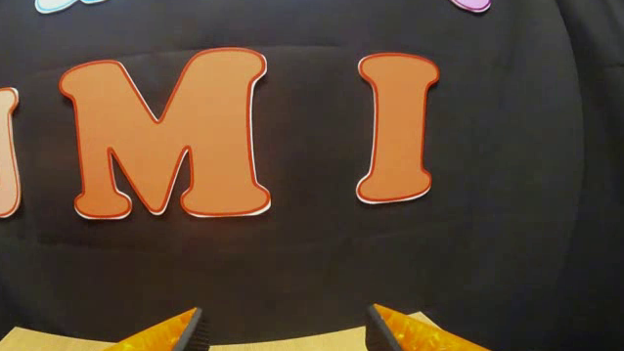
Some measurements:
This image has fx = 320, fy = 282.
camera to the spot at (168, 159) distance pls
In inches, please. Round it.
18 inches
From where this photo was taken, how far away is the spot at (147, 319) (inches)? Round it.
21 inches
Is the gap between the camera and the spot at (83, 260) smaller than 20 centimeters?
no
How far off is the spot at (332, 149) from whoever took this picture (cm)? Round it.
52 centimeters
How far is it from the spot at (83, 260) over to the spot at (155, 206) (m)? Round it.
0.22 meters
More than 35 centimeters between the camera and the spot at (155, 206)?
yes
